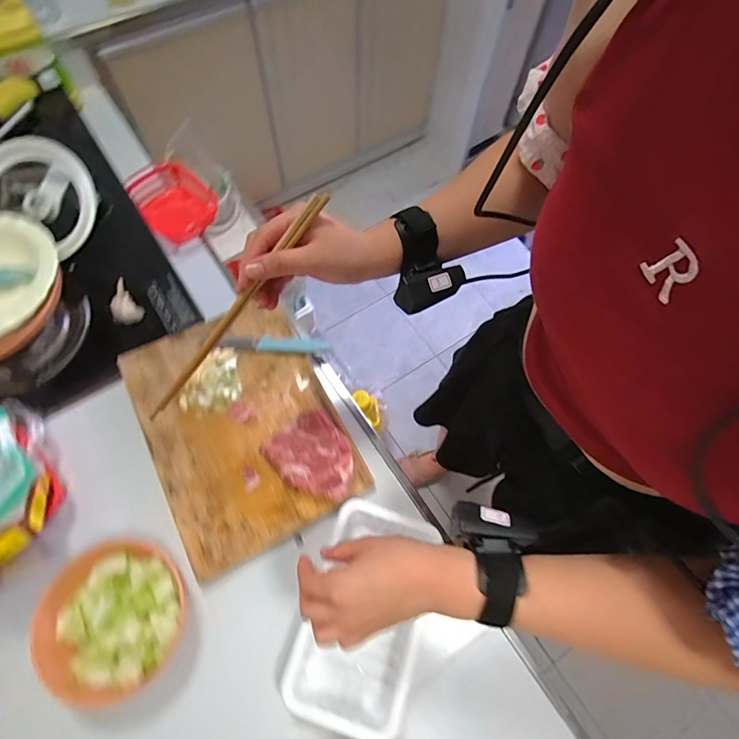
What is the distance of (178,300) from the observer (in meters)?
0.670

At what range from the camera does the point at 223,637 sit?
0.510 meters

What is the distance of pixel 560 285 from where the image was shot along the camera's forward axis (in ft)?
0.926

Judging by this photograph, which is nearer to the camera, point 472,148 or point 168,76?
point 168,76

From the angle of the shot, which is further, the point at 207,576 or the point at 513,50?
the point at 513,50

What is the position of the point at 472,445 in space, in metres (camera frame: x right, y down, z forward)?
(0.140, 0.103, 0.564)

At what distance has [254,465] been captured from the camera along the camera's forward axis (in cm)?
54.5

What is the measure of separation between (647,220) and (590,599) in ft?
0.824

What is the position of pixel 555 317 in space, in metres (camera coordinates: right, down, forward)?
(0.132, -0.037, 0.295)

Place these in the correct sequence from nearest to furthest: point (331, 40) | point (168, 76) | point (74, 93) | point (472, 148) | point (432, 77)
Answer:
point (74, 93) → point (168, 76) → point (331, 40) → point (432, 77) → point (472, 148)

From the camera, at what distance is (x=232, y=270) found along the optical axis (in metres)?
1.333

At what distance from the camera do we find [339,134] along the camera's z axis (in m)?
1.524

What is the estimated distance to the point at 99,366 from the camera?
0.703 meters

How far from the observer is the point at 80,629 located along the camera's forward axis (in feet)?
1.434

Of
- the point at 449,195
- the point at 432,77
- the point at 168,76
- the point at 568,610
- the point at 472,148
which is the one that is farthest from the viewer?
the point at 472,148

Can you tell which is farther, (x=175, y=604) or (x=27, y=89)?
(x=27, y=89)

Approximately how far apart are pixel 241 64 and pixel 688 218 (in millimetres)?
1379

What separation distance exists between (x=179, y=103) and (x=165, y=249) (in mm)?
578

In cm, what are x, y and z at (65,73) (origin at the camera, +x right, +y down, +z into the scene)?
(-65.5, -63.9, 89.9)

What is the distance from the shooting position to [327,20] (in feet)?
3.728

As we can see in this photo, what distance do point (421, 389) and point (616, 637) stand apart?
1.139m

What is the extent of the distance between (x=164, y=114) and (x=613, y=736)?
2.064 meters

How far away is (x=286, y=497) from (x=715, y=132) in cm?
50.7
